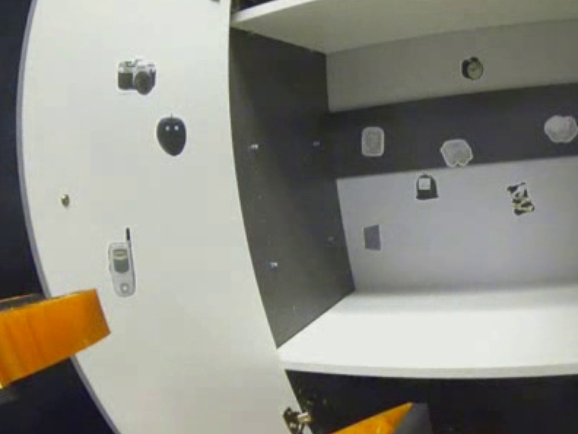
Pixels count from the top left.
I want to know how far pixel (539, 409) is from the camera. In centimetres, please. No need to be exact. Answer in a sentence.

Pixel (539, 409) lies at roughly 53 cm from the camera.

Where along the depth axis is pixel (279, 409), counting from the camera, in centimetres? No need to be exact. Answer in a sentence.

Relative to the camera, pixel (279, 409) sits at a depth of 54 cm.

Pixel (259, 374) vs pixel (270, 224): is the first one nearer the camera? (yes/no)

yes

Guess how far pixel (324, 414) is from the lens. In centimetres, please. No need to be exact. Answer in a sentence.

The distance from the camera to pixel (324, 414) is 61 cm.

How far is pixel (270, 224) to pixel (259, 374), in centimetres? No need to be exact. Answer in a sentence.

The direct distance between pixel (270, 224) and pixel (259, 374) works out to 21 cm.

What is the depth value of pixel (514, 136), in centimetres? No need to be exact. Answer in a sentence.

Looking through the camera, pixel (514, 136) is about 59 cm away.

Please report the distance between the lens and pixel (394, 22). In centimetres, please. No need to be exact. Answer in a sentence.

Pixel (394, 22) appears at a camera distance of 58 cm.

